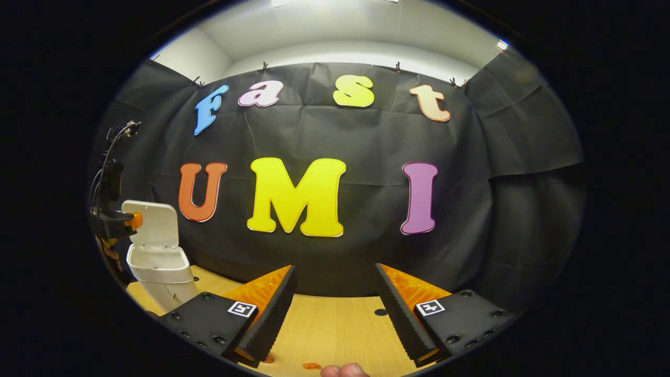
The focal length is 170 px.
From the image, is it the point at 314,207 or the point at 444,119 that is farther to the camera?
the point at 444,119

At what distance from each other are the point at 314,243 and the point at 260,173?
350 mm

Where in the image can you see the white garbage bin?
(157, 273)

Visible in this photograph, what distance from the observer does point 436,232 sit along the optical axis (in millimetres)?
557

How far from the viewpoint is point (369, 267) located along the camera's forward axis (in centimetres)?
56.1

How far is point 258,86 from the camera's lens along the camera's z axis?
627 millimetres

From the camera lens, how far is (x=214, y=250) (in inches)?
20.97

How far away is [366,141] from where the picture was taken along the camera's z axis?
1.984 ft

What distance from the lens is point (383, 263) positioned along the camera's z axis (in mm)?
560

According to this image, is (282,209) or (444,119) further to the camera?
(444,119)

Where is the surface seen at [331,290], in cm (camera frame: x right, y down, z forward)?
(-2.1, 44.5, 57.7)

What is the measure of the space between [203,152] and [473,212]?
126.7 centimetres

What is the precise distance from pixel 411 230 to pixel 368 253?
179 mm

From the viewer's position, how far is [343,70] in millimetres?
684

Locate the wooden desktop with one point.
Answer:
(335, 330)

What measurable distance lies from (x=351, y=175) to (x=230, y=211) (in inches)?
19.17

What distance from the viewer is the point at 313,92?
2.117 ft

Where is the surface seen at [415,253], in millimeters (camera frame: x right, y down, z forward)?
(310, 263, 559)
